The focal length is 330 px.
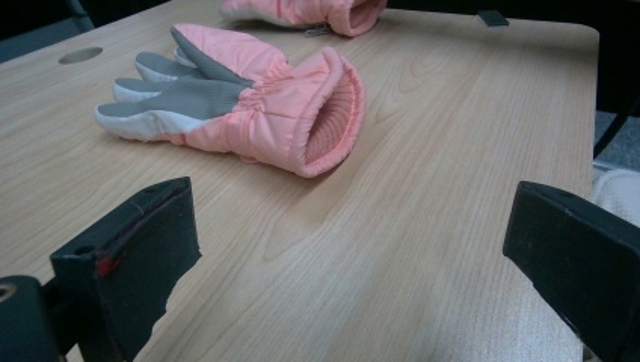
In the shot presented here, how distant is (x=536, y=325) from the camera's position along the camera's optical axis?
0.411ft

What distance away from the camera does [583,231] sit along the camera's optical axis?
67mm

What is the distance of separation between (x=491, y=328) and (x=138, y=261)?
4.96 inches

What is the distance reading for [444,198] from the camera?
17.7 centimetres

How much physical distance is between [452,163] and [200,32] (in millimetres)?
216

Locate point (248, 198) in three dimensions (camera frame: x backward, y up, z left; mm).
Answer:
(-190, -10, 42)

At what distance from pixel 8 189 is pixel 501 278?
298 millimetres

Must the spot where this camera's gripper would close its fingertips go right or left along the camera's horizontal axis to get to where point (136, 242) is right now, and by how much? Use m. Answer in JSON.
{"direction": "left", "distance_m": 0.047}

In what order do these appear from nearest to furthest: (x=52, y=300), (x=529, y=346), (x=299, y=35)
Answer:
1. (x=52, y=300)
2. (x=529, y=346)
3. (x=299, y=35)

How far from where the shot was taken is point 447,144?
0.688ft

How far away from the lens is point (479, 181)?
18.3cm

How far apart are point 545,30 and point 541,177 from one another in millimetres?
231

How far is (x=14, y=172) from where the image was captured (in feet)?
0.754

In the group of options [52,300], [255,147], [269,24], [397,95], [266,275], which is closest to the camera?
[52,300]

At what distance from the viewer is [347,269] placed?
0.150m

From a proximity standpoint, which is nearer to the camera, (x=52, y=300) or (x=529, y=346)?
(x=52, y=300)

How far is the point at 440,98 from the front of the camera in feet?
0.822

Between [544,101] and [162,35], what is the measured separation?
0.437 meters

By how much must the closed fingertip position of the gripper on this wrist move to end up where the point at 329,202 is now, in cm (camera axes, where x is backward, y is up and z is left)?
(-6.8, -0.4, 0.4)

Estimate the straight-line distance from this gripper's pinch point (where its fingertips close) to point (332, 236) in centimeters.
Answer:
5.5

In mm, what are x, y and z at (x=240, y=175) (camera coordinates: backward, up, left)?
(-205, 4, 50)

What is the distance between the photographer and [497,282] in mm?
139

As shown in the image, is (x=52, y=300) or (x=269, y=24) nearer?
(x=52, y=300)

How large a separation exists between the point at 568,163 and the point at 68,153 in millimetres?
335

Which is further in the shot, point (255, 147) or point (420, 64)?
point (420, 64)

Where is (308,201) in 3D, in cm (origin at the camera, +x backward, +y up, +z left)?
(-18.4, -1.1, 0.6)

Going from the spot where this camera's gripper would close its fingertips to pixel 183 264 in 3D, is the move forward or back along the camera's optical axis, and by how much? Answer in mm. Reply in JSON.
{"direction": "back", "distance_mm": 29}
